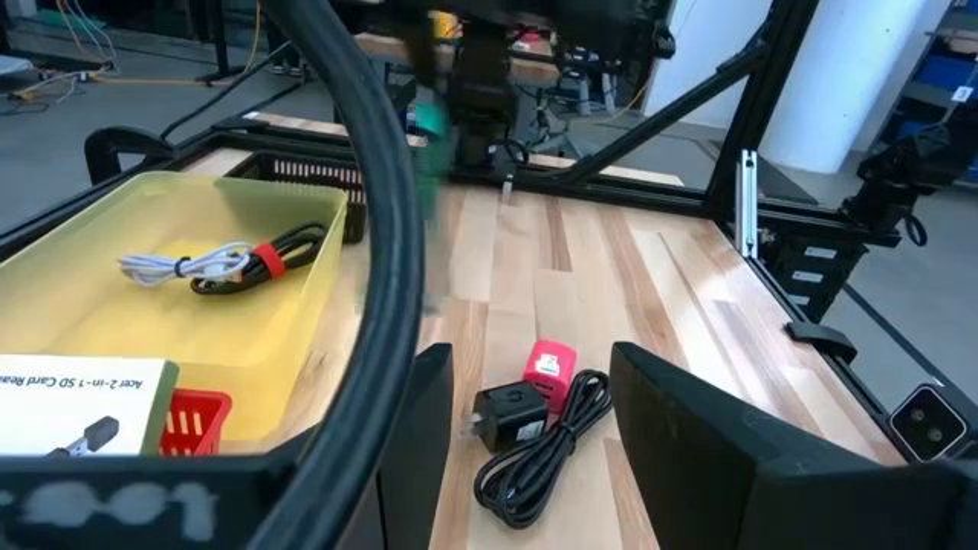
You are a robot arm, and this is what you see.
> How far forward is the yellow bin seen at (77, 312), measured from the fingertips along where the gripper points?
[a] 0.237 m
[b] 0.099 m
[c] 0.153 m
a
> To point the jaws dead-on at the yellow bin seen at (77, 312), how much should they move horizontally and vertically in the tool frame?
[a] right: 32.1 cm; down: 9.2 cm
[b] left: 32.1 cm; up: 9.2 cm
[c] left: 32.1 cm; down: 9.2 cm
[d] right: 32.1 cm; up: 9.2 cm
c
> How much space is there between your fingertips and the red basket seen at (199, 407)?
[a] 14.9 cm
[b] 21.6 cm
b
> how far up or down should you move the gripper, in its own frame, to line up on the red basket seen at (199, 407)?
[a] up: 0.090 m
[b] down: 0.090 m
b
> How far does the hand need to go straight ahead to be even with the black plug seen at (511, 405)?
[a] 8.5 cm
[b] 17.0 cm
b
